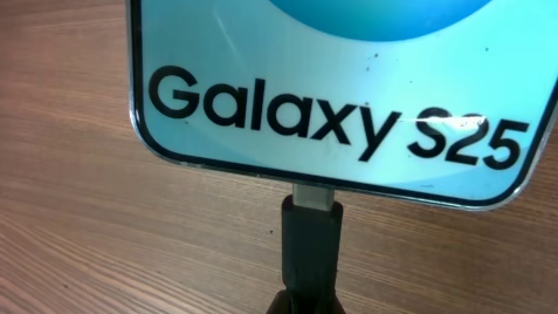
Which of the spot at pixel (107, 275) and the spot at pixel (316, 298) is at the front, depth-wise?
spot at pixel (316, 298)

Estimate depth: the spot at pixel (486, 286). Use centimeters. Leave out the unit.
23.9

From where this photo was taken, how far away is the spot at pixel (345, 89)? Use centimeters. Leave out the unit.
5.9

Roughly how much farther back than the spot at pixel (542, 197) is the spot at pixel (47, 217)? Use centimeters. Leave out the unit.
20.3

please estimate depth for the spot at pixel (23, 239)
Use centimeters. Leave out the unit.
44.8

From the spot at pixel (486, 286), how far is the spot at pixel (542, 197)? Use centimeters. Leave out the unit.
6.9

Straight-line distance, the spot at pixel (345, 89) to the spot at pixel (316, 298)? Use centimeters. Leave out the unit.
5.0

